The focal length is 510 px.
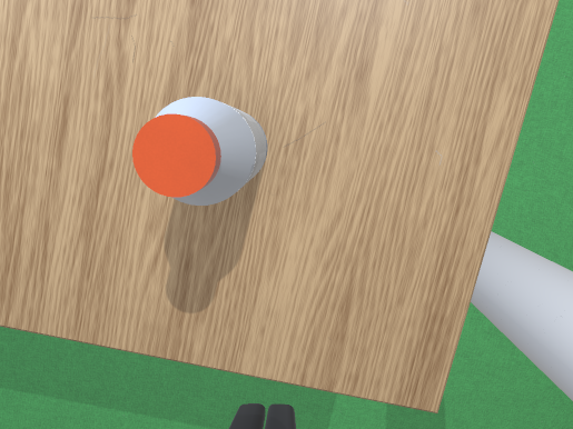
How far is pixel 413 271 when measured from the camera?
1.143 feet

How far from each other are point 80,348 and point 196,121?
109.1cm

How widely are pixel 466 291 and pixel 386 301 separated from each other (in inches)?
2.21

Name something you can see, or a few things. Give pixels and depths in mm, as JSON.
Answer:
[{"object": "bottle", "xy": [195, 151], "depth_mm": 187}]

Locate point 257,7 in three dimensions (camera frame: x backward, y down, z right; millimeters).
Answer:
(-325, -130, -18)

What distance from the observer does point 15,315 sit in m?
0.360

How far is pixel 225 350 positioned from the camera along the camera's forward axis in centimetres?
36.0

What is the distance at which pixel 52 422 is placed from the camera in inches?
45.95

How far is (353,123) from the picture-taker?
0.334 meters

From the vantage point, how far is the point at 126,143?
340 millimetres

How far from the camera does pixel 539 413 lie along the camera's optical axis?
1136 millimetres

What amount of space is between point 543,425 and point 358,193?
108.9cm

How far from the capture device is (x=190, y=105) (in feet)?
0.721

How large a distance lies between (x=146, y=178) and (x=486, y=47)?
243mm

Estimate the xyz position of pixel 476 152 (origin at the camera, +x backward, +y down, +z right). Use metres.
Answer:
(-0.335, -0.041, 0.126)
